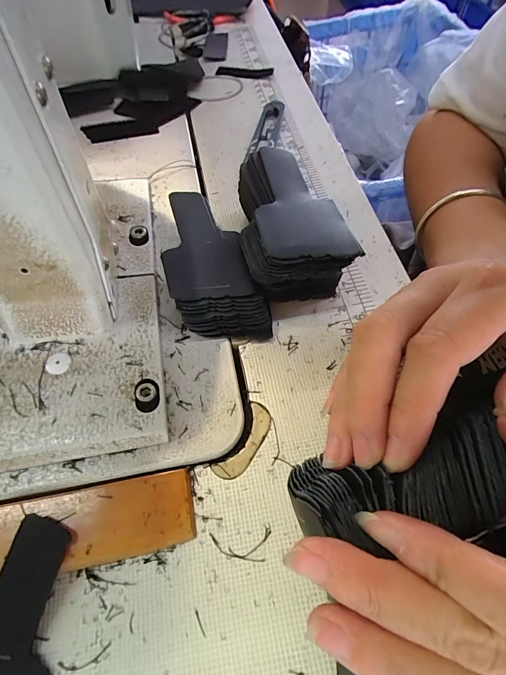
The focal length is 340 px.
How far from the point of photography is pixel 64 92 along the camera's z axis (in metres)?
0.29

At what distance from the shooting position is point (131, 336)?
184mm

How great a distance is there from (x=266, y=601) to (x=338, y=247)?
0.536 feet

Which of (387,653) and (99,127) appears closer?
(387,653)

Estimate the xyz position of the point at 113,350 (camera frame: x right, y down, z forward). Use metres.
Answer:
(-0.075, 0.007, 0.179)

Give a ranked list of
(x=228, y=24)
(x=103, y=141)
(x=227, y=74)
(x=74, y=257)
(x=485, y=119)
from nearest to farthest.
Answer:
(x=74, y=257) < (x=485, y=119) < (x=103, y=141) < (x=227, y=74) < (x=228, y=24)

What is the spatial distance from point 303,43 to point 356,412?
0.54m

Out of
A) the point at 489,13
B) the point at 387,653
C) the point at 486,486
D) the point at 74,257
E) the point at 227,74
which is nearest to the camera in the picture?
the point at 387,653

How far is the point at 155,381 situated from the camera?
0.568ft

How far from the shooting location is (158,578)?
14.6cm

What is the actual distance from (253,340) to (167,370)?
52 mm

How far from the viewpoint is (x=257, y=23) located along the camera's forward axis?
384 mm

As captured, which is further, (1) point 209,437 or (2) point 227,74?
(2) point 227,74

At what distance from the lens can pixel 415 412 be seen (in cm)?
11.2

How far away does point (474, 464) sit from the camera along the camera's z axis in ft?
0.38

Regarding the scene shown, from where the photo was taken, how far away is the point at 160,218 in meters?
0.24

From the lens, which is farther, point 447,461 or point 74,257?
point 74,257

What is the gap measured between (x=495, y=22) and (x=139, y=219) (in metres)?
0.28

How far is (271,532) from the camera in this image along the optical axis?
0.498ft

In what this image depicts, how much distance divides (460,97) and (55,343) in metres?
0.33

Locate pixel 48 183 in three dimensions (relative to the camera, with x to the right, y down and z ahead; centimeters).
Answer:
(-7.4, -5.6, 12.2)

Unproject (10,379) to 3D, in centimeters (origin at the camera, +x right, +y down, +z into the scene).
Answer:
(-12.0, 2.1, 16.5)

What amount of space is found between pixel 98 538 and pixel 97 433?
4.5cm
